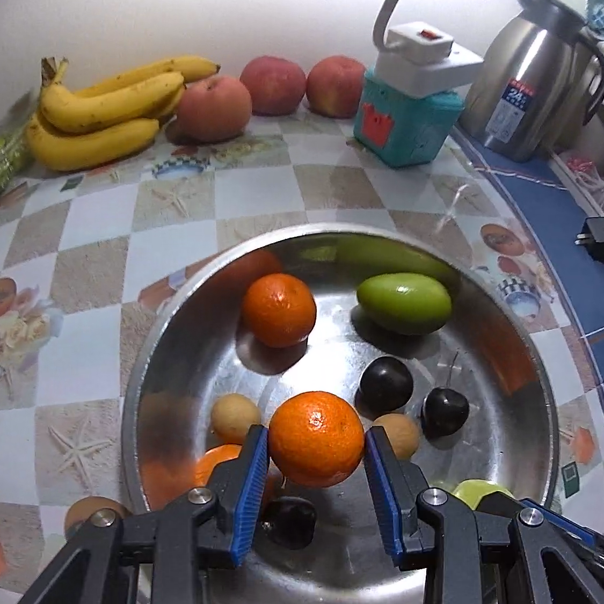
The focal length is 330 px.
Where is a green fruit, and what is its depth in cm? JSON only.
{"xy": [402, 303], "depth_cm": 17.8}
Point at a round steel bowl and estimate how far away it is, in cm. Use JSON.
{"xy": [544, 399], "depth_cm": 16.5}
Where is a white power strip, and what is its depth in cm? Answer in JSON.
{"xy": [425, 73], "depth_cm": 17.7}
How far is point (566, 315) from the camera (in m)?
0.239
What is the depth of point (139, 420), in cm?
13.3
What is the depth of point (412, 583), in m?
0.141
